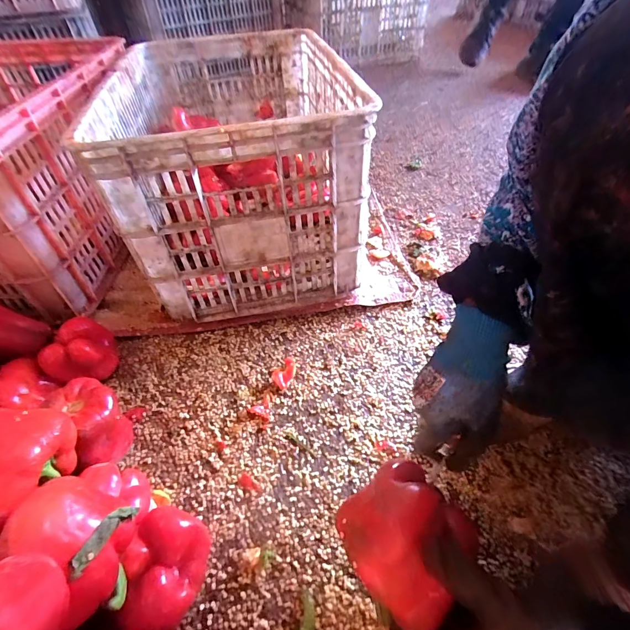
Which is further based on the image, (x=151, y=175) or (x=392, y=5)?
(x=392, y=5)

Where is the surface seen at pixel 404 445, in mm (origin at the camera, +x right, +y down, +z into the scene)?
(115, 166, 459)

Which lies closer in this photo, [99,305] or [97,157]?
[97,157]

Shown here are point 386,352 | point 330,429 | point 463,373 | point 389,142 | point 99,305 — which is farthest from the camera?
point 389,142

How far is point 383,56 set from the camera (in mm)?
1471

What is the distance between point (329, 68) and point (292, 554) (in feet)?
2.235

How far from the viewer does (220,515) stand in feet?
1.356

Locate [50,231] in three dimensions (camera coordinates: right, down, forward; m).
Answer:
(-0.378, -0.120, 0.513)

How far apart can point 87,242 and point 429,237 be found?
2.066 ft

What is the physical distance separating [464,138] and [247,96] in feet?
2.113

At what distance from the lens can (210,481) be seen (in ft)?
1.441

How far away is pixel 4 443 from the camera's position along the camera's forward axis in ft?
1.042

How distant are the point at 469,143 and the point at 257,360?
91.4cm

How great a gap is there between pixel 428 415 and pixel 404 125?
1.047m

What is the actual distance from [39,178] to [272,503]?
534 millimetres

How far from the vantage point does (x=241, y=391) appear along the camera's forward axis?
519 mm

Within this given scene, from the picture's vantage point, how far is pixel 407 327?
0.587 m

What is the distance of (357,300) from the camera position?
0.601 meters

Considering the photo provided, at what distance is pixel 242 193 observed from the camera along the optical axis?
1.445 ft

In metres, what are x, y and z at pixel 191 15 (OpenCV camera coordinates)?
(-0.415, -1.007, 1.207)

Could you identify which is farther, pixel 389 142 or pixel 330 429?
pixel 389 142

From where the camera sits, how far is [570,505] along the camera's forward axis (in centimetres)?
42.1

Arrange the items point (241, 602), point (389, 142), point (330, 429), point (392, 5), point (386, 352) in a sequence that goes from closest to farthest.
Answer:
1. point (241, 602)
2. point (330, 429)
3. point (386, 352)
4. point (389, 142)
5. point (392, 5)
